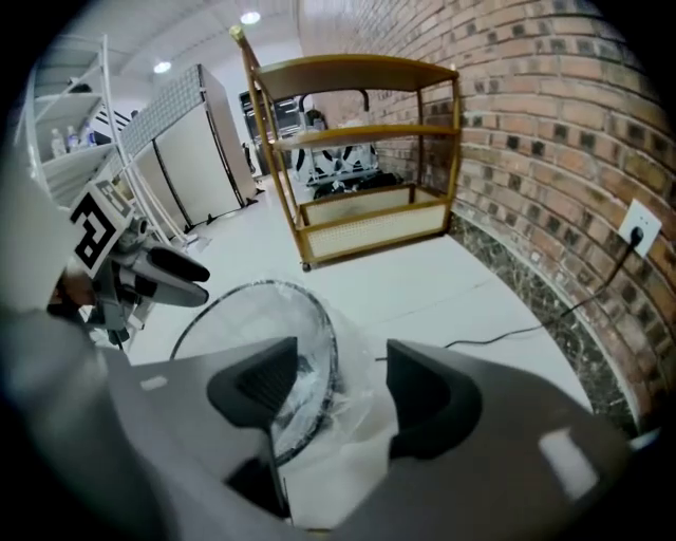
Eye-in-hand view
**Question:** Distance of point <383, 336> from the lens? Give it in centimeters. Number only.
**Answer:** 39.2

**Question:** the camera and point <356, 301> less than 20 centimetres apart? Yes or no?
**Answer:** no

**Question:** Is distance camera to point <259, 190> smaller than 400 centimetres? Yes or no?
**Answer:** yes

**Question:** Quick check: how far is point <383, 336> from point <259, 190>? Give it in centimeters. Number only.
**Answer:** 268.5

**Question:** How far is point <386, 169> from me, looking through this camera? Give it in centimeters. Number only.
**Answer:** 113.1

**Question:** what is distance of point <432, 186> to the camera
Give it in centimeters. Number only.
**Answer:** 70.4

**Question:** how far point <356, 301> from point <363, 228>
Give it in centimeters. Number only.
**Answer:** 25.9

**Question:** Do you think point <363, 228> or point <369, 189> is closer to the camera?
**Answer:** point <363, 228>

